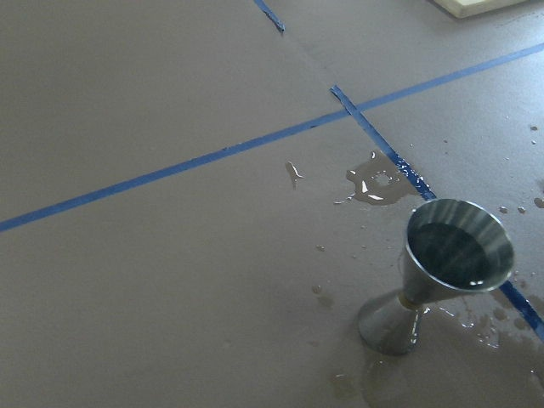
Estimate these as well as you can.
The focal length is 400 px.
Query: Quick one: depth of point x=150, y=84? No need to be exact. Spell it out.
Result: four hundred nine millimetres
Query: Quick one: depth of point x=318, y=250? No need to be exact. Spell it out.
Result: three hundred two millimetres
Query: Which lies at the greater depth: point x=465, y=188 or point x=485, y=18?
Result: point x=485, y=18
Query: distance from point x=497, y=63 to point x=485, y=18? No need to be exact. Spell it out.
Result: ninety-three millimetres
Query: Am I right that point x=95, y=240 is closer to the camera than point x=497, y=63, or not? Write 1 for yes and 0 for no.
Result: 1
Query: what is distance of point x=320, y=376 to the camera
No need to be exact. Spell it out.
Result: two hundred fifty millimetres
